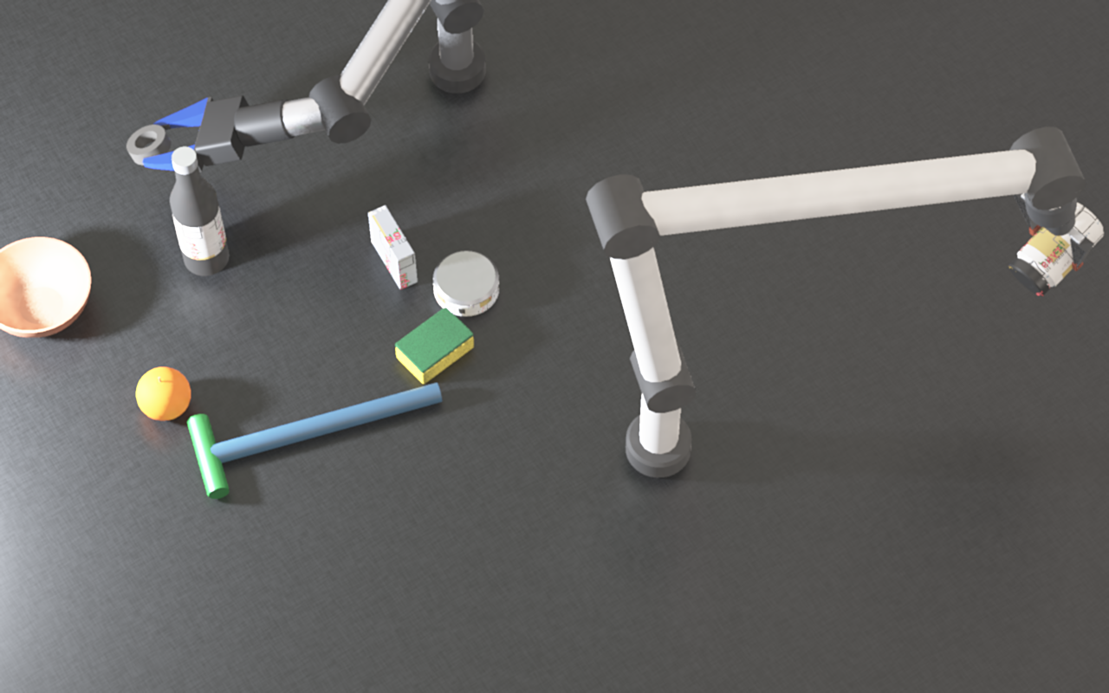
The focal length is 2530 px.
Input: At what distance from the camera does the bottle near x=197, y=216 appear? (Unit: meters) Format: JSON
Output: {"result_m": 3.22}
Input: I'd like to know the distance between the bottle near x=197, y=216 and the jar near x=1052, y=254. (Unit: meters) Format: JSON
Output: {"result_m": 1.07}
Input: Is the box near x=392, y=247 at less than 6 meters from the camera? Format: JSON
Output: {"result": true}
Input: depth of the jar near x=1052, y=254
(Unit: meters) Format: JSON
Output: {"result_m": 3.02}
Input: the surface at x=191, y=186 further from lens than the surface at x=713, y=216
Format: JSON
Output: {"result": true}
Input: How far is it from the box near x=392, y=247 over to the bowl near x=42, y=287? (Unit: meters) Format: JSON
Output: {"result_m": 0.47}
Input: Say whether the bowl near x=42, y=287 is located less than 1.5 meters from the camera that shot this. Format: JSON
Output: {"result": false}
